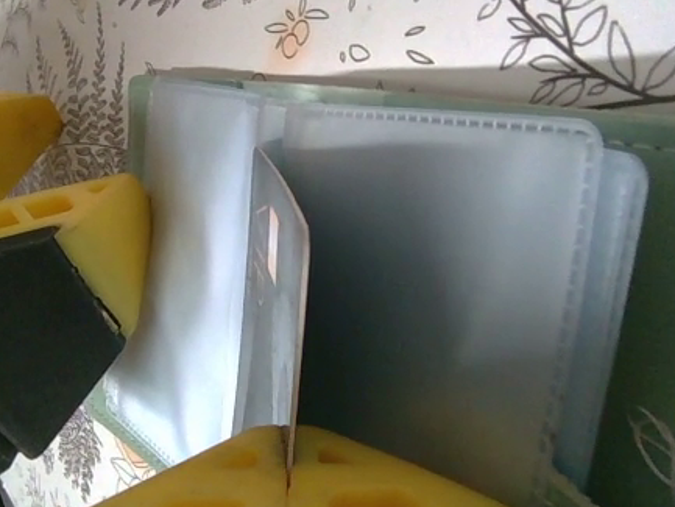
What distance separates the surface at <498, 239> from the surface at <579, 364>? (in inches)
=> 0.6
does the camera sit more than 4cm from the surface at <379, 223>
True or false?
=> true
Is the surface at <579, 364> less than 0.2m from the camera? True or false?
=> true
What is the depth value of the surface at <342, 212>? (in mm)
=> 92
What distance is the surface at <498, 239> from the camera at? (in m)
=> 0.074
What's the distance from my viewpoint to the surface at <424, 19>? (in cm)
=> 9.6
